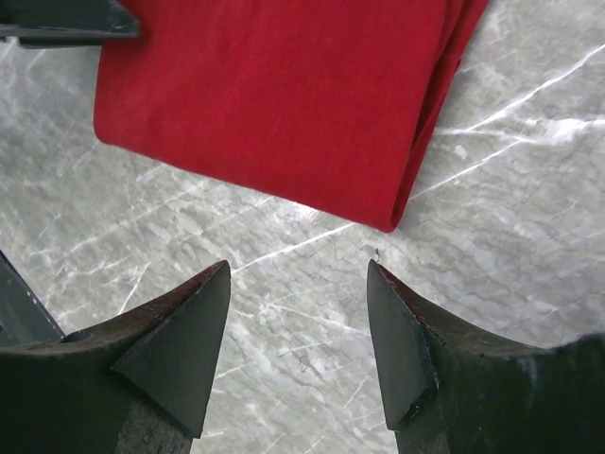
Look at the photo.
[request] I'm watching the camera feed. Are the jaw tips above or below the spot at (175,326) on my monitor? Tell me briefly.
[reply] In the image, the jaw tips are above the spot at (175,326).
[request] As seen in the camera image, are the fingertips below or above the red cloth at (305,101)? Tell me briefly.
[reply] The fingertips appear below the red cloth at (305,101) in the camera image.
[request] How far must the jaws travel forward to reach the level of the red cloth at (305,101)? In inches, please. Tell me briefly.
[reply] 4.7 in more.
